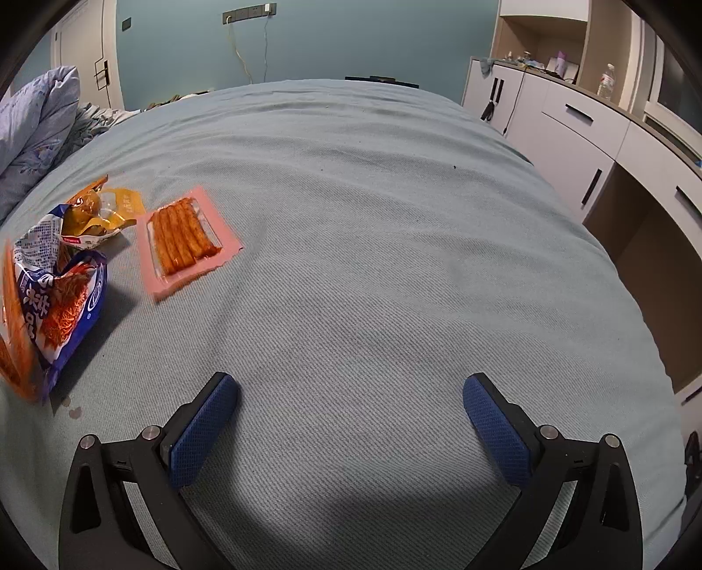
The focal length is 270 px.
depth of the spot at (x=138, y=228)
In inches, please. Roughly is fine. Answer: About 7 in.
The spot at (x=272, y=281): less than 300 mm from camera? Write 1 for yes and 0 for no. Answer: 1
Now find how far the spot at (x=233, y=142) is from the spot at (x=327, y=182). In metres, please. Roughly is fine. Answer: The distance is about 0.14 m.
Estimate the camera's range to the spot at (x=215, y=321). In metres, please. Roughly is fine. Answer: It's about 0.13 m away.
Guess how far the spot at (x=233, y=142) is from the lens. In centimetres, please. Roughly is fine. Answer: Looks like 25 cm.
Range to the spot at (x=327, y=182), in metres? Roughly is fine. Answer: It's about 0.20 m away.
